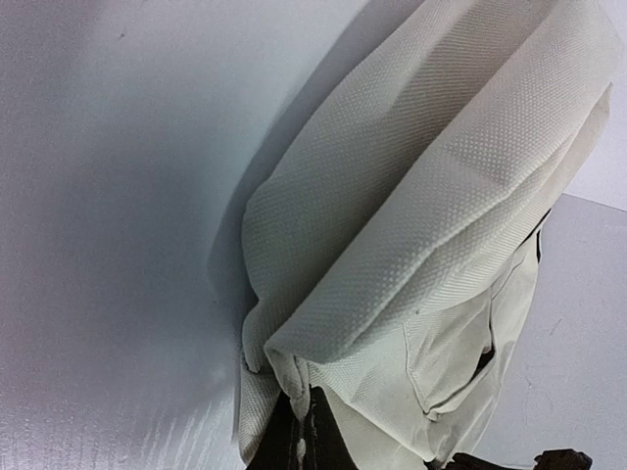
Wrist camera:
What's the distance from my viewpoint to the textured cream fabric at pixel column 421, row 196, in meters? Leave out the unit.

0.073

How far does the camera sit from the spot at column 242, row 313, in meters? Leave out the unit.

0.094

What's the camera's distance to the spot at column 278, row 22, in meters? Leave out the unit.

0.075

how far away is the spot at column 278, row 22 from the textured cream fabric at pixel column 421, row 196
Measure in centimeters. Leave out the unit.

5.7

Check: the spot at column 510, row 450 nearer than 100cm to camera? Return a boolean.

true

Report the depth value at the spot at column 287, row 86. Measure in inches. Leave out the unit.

3.3

